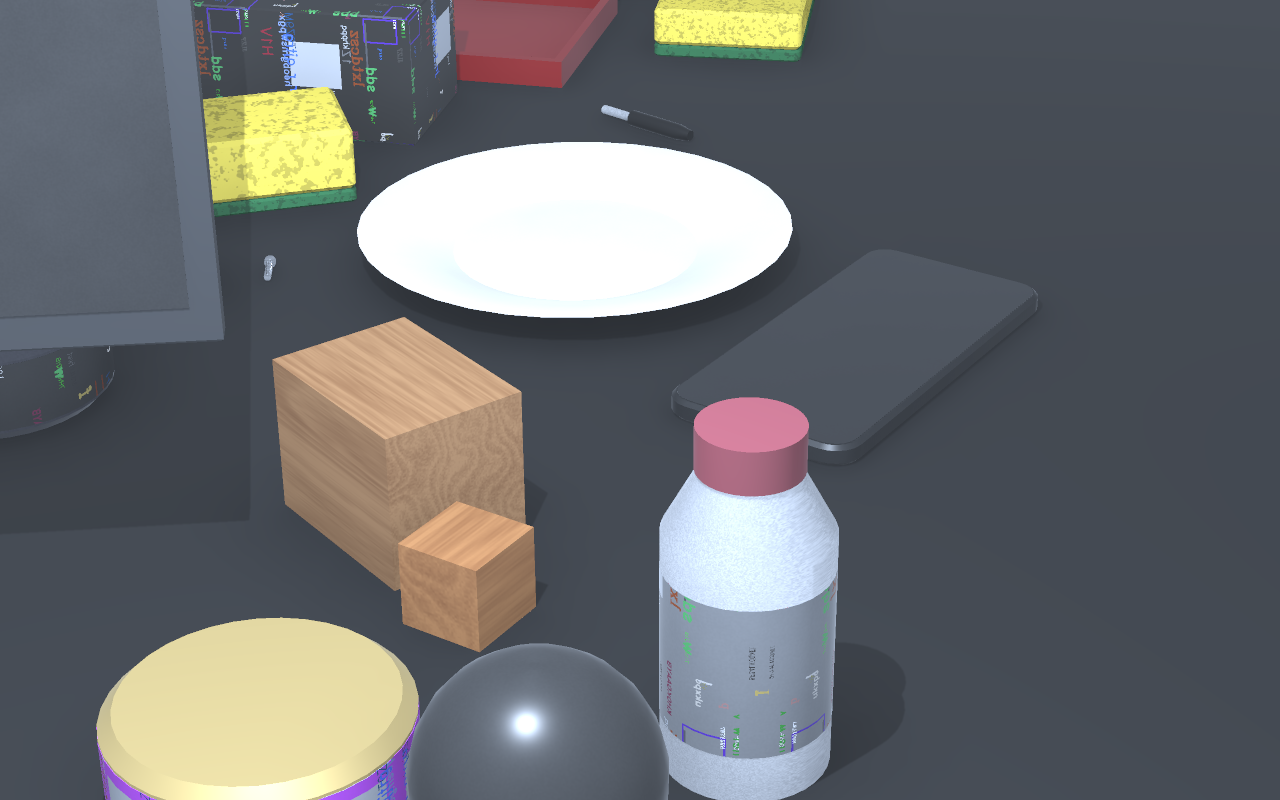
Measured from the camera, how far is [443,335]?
2.915 ft

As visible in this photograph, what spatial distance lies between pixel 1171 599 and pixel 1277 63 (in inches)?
19.92

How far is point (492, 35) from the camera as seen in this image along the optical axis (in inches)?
46.58

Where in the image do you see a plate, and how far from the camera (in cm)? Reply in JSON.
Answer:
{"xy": [574, 229], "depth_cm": 96.6}

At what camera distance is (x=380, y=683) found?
2.051 feet

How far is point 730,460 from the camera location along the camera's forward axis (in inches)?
23.48

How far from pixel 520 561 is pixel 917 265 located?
0.919 ft

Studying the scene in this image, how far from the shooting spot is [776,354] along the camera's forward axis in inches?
33.66

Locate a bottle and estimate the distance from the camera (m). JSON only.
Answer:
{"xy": [748, 608], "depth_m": 0.605}

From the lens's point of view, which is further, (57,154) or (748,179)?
(748,179)

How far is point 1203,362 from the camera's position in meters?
0.87

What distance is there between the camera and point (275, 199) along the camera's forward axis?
99.2 centimetres

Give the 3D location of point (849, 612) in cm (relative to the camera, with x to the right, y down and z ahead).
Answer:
(6.5, 6.5, 71.8)

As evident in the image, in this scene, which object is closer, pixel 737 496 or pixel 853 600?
pixel 737 496

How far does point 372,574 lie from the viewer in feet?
2.42

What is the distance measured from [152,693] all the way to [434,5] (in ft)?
1.70

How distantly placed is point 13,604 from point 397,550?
0.395 feet

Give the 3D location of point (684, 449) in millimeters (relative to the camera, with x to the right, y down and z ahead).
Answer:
(15, 17, 809)

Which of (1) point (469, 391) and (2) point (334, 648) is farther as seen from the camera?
(1) point (469, 391)
